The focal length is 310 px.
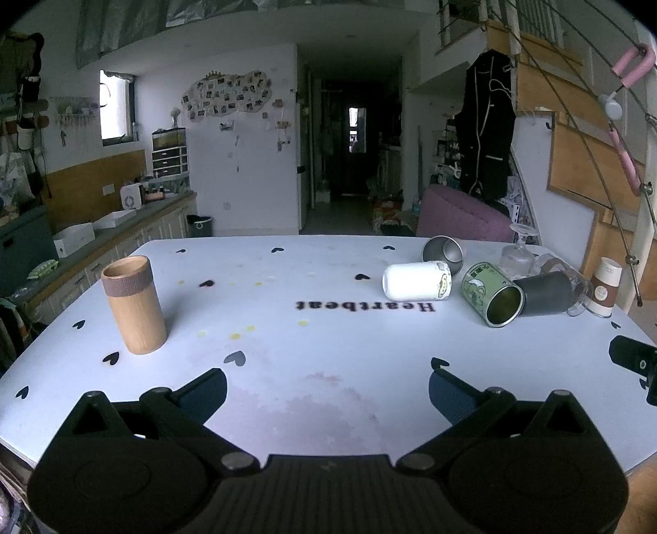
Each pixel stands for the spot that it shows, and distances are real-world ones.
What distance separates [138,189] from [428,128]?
8.386 feet

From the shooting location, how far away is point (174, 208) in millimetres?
2377

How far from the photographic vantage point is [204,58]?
206.5cm

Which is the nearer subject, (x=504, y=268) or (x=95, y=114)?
(x=504, y=268)

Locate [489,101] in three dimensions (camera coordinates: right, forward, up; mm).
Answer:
(620, 876, 759)

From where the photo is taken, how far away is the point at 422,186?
2553 millimetres

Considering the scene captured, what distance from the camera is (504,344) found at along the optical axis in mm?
371

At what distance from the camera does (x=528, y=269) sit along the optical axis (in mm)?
467

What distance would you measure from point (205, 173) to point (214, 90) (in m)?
0.851

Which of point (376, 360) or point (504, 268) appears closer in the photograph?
point (376, 360)

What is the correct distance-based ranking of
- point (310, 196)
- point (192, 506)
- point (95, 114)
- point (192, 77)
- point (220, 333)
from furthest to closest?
1. point (310, 196)
2. point (192, 77)
3. point (95, 114)
4. point (220, 333)
5. point (192, 506)

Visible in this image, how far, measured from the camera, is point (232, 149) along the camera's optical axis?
8.356 ft

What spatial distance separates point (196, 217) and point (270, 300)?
2693 millimetres

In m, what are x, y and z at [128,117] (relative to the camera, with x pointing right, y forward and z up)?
(-2.020, 2.199, 1.835)

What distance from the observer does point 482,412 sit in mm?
76

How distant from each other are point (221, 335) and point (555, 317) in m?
0.538

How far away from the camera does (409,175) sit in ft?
8.675

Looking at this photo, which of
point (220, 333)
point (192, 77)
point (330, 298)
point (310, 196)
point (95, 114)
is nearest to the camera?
point (220, 333)

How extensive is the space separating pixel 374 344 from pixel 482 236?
2.478 ft

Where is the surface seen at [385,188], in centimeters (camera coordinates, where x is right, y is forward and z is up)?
(72.2, 361.5, 137.8)

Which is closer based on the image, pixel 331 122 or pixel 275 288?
pixel 275 288

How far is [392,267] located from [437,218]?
3.266 feet

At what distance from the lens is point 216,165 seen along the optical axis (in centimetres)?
261.4
